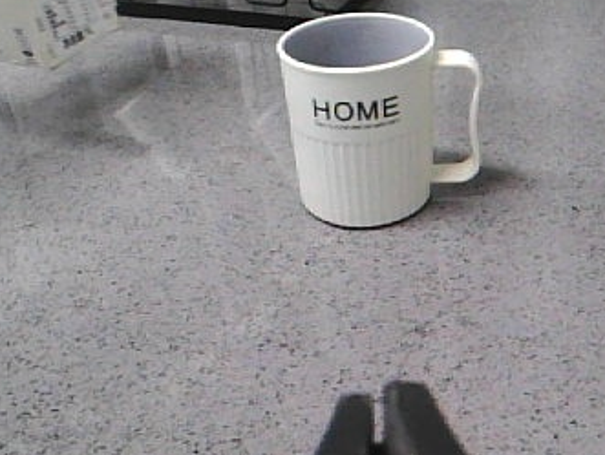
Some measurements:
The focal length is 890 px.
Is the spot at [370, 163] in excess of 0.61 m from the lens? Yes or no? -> No.
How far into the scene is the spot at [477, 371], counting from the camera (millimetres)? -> 373 mm or so.
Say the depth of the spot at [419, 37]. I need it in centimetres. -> About 45.0 cm from the camera.
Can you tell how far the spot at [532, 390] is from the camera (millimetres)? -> Close to 360 mm.
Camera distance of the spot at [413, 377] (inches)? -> It's about 14.8 in away.
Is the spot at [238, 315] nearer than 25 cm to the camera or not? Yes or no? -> No.
